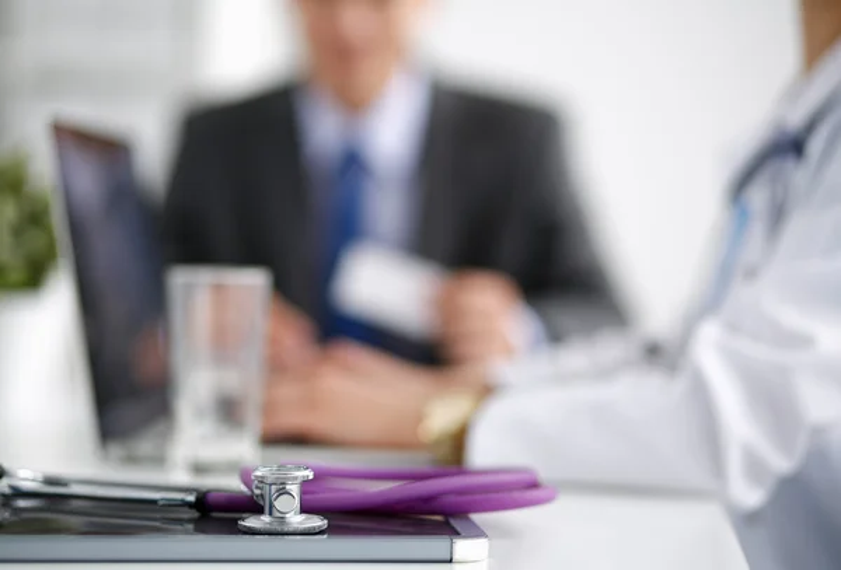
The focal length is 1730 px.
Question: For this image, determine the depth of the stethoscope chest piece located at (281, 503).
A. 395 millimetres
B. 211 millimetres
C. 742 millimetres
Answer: C

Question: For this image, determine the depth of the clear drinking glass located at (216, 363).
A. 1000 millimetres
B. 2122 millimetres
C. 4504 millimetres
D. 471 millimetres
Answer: A

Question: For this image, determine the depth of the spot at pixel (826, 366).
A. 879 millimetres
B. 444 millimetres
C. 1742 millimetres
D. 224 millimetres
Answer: A

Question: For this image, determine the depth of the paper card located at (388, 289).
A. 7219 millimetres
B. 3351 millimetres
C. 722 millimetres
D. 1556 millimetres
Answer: D

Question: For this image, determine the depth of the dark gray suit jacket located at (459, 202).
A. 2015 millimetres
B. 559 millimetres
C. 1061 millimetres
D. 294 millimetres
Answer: A

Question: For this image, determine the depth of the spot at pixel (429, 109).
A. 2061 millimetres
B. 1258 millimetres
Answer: A

